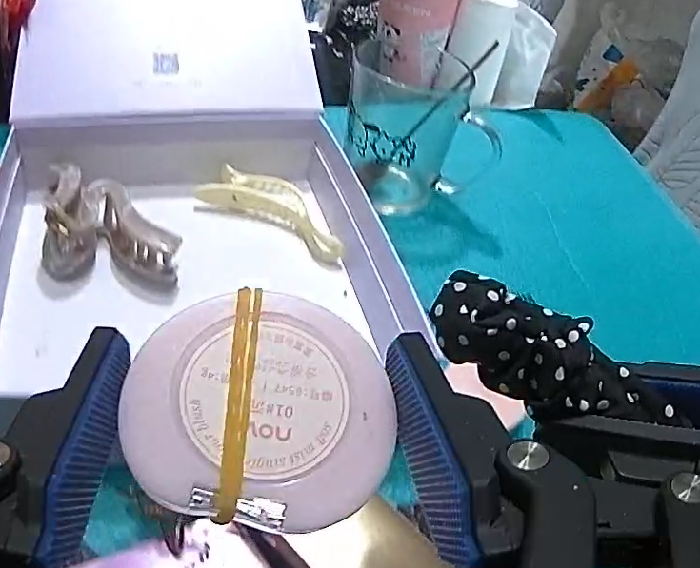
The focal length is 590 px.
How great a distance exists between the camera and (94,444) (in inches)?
3.65

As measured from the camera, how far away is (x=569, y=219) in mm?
462

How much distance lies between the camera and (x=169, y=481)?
100 millimetres

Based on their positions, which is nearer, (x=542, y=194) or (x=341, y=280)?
(x=341, y=280)

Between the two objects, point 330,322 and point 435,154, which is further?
point 435,154

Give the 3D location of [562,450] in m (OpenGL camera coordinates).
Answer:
(0.054, -0.043, -0.138)

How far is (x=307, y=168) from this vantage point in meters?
0.432

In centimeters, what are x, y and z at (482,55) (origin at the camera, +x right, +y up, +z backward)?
(13.8, 22.1, -54.1)

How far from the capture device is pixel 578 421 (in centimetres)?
13.6

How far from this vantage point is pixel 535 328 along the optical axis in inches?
5.70

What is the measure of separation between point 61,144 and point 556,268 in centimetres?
36.5

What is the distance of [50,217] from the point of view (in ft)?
1.031

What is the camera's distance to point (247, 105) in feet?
1.273

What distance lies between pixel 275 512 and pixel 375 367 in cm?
3.6

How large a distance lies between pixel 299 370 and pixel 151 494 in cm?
3.8

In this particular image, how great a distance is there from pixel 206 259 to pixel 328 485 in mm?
272

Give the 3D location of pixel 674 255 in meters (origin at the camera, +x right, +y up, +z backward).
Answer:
(0.283, 0.013, -0.452)

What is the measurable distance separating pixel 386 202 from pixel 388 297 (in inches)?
4.78

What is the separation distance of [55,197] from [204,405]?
0.273 meters

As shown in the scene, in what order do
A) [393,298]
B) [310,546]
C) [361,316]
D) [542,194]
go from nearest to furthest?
[310,546] < [393,298] < [361,316] < [542,194]

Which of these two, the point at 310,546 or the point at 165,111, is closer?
the point at 310,546

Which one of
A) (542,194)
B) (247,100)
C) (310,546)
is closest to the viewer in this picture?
(310,546)

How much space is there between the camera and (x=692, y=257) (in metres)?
0.453
